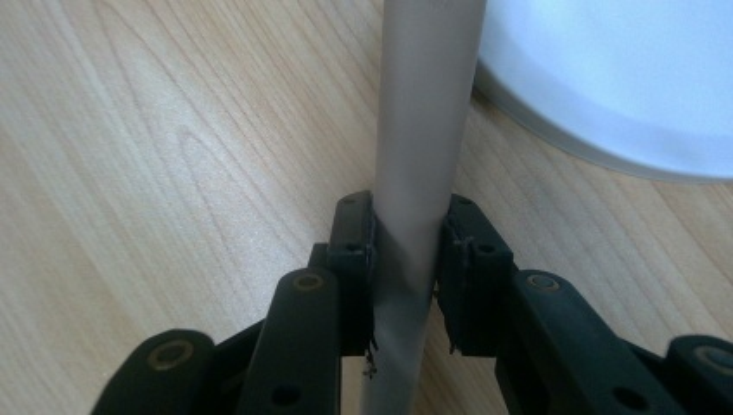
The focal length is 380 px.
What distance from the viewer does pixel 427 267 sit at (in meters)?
0.088

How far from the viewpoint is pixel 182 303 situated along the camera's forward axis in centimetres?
11.9

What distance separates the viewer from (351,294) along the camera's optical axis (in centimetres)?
7.7

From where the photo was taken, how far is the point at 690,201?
121mm

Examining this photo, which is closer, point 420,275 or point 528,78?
point 420,275

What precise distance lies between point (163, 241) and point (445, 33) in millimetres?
104

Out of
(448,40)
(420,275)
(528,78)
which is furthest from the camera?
(528,78)

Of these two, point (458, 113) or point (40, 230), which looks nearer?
point (458, 113)

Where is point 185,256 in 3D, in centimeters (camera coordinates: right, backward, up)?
(-5.7, -11.9, -1.6)

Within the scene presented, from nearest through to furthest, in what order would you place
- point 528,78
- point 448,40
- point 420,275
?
point 448,40 → point 420,275 → point 528,78

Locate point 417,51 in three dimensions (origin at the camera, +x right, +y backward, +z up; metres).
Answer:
(0.009, -0.063, 0.026)

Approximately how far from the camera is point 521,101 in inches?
4.36

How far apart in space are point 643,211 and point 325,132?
106 mm

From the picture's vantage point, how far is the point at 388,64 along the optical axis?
6.8 centimetres

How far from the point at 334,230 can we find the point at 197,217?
59 mm

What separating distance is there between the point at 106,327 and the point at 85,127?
64 mm

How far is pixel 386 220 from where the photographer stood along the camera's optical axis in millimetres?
84

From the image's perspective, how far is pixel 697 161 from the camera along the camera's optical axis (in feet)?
0.367

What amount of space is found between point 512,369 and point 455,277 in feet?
0.066

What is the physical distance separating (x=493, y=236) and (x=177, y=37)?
0.113 metres

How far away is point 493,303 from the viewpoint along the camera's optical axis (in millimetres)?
76

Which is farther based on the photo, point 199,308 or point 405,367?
point 199,308

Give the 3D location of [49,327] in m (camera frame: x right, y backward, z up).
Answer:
(-0.100, -0.118, -0.038)
